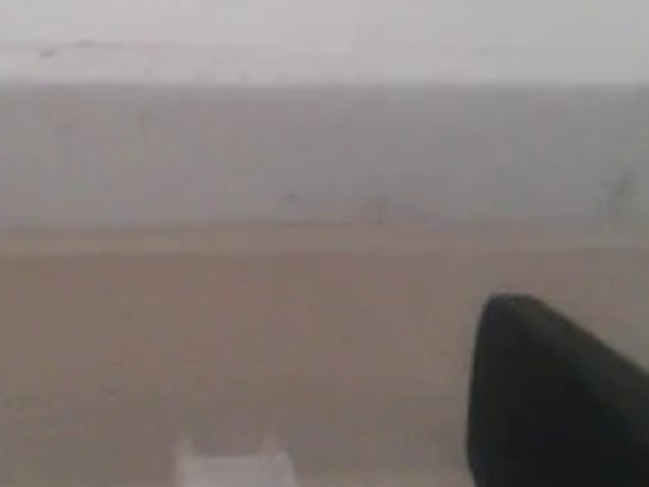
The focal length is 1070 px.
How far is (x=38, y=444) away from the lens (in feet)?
0.49

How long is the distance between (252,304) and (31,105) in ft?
0.15

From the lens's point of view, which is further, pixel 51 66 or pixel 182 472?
pixel 182 472

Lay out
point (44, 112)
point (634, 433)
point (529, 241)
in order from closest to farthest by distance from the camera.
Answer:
point (634, 433)
point (44, 112)
point (529, 241)

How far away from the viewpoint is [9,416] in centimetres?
14.7

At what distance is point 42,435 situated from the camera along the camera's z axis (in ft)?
0.49

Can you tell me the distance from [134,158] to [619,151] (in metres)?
0.06

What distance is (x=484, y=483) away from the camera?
0.12 metres

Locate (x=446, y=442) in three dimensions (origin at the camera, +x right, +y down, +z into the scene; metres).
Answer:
(0.017, 0.028, 0.162)

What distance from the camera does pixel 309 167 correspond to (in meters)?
0.13

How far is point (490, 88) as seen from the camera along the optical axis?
0.427 feet

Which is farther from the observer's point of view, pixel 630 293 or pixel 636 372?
pixel 630 293

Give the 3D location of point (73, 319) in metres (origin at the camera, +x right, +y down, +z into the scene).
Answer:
(-0.033, 0.010, 0.143)

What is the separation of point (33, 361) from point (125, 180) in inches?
1.48

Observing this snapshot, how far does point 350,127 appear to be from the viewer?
0.413 ft

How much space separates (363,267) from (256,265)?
14mm

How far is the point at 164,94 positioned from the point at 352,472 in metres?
0.07

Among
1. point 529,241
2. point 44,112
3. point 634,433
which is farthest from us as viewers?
point 529,241

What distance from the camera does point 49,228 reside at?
0.12 m

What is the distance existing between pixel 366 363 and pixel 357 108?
4.3 cm

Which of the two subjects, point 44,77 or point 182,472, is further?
point 182,472

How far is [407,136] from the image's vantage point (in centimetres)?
12.9

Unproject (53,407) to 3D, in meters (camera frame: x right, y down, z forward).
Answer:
(-0.037, 0.023, 0.148)
